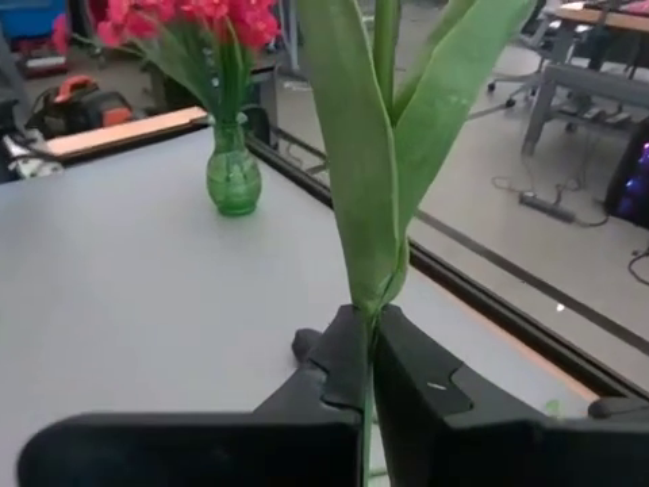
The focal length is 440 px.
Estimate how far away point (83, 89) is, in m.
1.675
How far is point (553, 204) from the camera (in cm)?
217.7
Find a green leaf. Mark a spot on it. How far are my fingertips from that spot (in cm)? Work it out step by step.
Where the fingertips would meet: at (375, 320), depth ≈ 10.9 cm
Green leaf: at (352, 114), depth ≈ 9.3 cm
Forward = object depth − fingertip depth = 9.3 − 10.9 = -1.6 cm
Right of the fingertips ≈ -0.6 cm
Down from the fingertips ≈ -4.7 cm
Distance = √(forward² + right² + down²) = √((-1.6)² + (-0.6)² + (-4.7)²) = 5.0 cm
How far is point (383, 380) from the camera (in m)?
0.087
